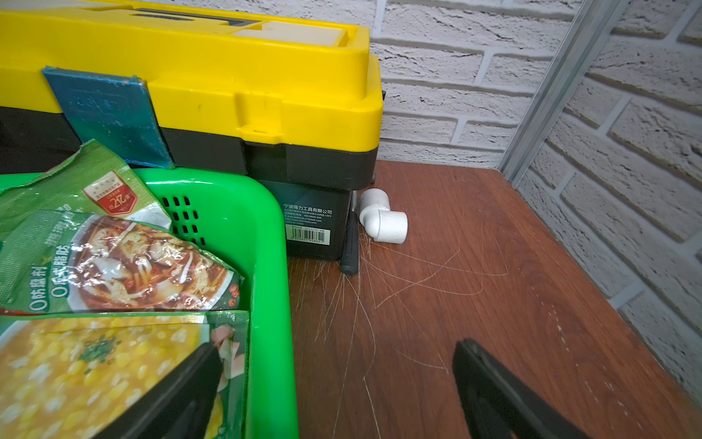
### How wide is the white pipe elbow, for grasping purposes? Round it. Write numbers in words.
Four centimetres

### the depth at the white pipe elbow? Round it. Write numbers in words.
Twenty-eight centimetres

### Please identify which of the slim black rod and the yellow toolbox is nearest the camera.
The yellow toolbox

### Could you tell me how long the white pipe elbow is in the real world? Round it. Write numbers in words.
Eight centimetres

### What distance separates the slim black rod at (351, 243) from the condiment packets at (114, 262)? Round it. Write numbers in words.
Nineteen centimetres

